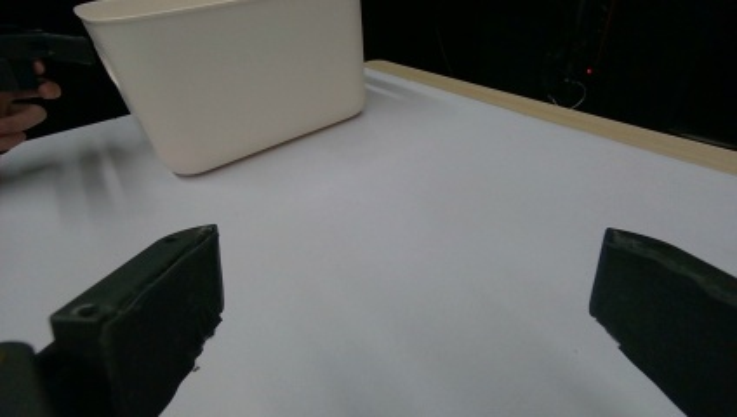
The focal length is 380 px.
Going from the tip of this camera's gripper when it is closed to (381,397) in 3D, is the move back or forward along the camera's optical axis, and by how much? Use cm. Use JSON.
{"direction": "forward", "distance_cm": 7.1}

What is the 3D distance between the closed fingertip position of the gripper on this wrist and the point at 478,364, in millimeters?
118

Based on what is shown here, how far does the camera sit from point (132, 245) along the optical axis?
303 millimetres

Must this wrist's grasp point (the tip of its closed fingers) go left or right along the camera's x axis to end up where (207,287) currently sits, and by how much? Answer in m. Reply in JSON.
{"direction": "left", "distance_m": 0.043}

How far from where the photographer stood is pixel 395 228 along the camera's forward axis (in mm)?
286

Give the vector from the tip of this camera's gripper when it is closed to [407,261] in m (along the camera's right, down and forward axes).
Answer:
(0.018, 0.030, 0.144)

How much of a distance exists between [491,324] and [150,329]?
187 mm

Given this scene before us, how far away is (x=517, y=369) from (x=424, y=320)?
0.053 m

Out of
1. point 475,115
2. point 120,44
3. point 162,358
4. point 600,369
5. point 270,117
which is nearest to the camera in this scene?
point 162,358

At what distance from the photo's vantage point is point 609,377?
17.9cm

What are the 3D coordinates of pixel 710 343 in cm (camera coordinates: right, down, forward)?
(5.3, 2.1, 5.8)

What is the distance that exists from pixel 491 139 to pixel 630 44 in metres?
1.293

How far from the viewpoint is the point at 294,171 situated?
1.229ft

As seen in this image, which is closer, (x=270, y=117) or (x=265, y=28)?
(x=265, y=28)

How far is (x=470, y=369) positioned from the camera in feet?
0.624

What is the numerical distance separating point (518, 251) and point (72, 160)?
0.505 meters

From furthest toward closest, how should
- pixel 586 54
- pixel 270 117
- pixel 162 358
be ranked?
pixel 586 54 > pixel 270 117 > pixel 162 358

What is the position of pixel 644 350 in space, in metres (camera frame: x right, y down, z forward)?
(0.051, 0.026, 0.070)

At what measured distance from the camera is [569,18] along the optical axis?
1367mm

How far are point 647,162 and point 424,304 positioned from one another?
24.7cm

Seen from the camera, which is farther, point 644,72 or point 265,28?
point 644,72

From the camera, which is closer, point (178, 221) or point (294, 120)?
point (178, 221)

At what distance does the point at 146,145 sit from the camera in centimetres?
46.5

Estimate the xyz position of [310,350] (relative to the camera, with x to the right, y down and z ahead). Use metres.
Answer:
(-0.032, 0.079, 0.209)

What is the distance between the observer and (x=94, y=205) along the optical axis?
359mm

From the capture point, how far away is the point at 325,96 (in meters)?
0.421

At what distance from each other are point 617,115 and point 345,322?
1.571 m
